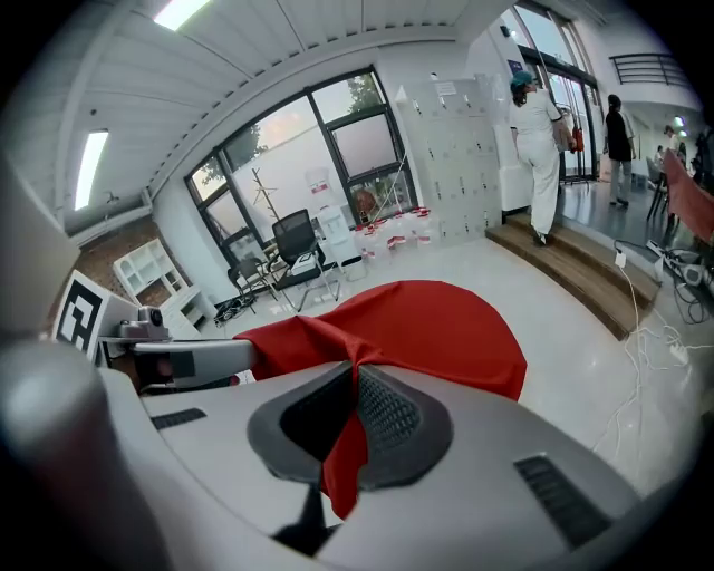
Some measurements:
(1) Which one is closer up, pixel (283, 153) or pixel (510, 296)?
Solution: Pixel (510, 296).
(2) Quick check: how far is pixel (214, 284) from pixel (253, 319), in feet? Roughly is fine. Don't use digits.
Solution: Five feet.
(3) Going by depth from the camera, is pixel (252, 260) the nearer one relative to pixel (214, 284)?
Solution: Yes.
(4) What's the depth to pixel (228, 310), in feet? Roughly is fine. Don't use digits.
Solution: Seven feet.
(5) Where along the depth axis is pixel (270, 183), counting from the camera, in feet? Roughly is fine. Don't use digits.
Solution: Seven feet.
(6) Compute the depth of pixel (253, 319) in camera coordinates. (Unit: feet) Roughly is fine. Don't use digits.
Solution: Six feet.
